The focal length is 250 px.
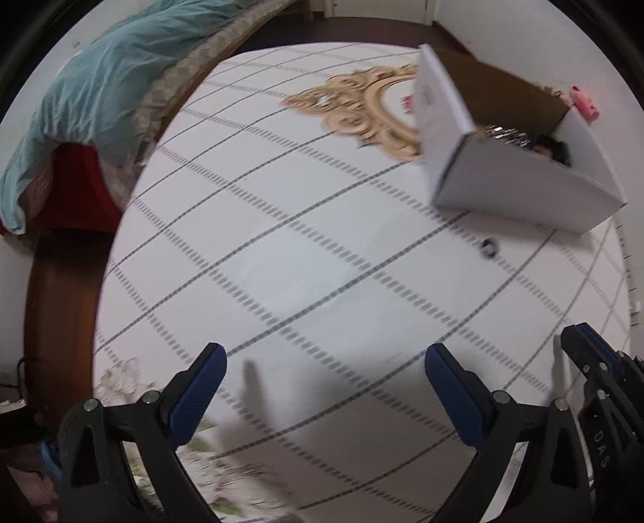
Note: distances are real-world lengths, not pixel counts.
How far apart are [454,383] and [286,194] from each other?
5.95 inches

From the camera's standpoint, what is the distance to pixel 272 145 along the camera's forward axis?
18.1 centimetres

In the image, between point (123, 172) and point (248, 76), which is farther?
point (123, 172)

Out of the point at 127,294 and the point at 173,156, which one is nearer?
the point at 127,294

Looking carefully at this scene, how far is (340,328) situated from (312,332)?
0.054 feet

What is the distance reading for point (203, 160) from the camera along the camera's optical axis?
0.606 ft

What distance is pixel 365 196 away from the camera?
6.32 inches

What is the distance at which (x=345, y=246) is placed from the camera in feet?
0.50

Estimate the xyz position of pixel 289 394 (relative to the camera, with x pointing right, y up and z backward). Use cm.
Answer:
(-2.0, -6.9, -12.8)

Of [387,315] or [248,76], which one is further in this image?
[248,76]

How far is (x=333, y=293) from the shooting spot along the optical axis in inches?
5.65

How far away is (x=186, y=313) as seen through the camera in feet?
0.48

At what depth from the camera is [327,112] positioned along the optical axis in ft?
0.62

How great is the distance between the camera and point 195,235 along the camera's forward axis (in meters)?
0.16

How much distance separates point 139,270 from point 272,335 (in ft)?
0.42

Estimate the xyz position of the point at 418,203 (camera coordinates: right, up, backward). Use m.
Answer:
(0.065, 0.048, -0.156)

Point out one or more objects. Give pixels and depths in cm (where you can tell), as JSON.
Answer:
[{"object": "teal duvet", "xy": [81, 92]}, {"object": "box", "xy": [518, 184], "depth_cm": 10.8}]

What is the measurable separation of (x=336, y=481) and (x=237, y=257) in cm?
15.7
